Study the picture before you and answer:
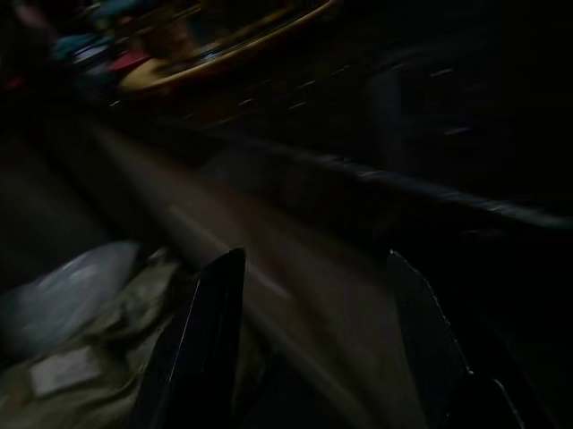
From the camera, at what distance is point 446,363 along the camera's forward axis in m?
0.072

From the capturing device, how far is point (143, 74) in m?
0.293

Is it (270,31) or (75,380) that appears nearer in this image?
(270,31)

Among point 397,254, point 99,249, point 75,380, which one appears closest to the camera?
point 397,254

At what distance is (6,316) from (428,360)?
3.544ft

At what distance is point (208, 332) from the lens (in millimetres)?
74

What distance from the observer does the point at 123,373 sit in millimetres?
739

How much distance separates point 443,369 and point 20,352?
41.47 inches

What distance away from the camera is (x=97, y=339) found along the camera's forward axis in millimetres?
752

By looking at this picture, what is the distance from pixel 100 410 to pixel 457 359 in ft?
2.764

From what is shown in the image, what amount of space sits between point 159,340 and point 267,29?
0.212 meters

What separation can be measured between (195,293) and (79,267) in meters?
0.965

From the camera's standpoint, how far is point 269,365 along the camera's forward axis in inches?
36.32

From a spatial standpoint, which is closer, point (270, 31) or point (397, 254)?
point (397, 254)

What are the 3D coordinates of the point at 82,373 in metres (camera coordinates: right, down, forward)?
(-0.415, 0.338, 0.727)

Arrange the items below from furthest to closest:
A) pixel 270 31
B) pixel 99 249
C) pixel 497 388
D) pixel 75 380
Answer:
pixel 99 249, pixel 75 380, pixel 270 31, pixel 497 388

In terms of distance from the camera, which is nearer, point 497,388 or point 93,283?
point 497,388

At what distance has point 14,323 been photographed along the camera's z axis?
2.812ft

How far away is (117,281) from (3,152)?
0.440 meters

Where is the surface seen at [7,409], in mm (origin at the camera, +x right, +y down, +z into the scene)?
(-572, 416, 740)

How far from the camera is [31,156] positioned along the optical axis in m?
0.951

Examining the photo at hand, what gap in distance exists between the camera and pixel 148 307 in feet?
2.715

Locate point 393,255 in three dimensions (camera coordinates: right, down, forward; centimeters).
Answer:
(2.9, 1.3, 9.8)
